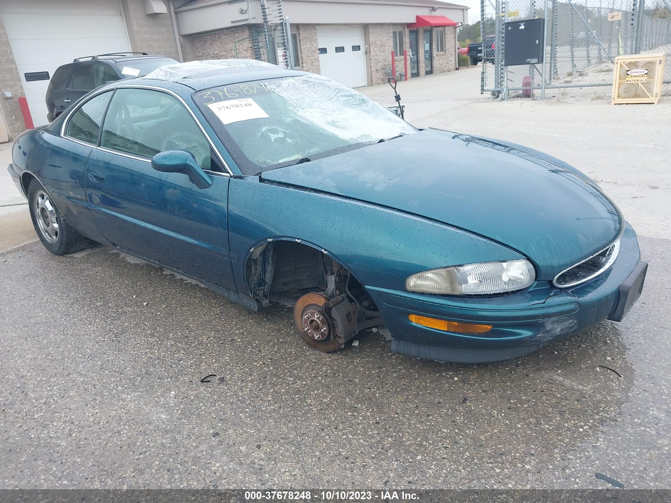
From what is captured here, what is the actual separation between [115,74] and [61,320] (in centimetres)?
606

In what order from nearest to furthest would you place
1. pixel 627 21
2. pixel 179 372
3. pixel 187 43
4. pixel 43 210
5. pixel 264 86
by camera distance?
pixel 179 372 < pixel 264 86 < pixel 43 210 < pixel 627 21 < pixel 187 43

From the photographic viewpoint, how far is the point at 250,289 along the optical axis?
2.98m

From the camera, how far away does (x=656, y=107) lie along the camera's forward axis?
379 inches

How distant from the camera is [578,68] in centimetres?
1634

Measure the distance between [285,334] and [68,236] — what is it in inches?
97.5

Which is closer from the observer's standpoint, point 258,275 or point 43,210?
point 258,275

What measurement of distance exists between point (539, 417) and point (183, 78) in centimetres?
292

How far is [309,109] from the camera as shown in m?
3.44

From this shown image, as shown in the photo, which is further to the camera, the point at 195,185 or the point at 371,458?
the point at 195,185

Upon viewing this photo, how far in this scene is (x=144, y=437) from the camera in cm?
241

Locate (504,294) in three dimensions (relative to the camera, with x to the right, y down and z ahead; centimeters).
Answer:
(73, 19, 230)

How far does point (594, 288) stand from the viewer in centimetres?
241

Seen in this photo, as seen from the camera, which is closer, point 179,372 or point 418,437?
point 418,437

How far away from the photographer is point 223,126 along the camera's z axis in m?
3.07

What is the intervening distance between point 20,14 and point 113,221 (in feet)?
40.6

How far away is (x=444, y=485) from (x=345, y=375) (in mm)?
845

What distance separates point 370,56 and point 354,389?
2241 centimetres

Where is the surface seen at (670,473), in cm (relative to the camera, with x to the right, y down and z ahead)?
(125, 82, 198)

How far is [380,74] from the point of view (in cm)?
2370

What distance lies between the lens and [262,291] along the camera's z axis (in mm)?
3035

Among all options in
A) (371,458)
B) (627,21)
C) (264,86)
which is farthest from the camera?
(627,21)

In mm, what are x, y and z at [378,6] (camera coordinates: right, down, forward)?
(1818, -10478, 22703)
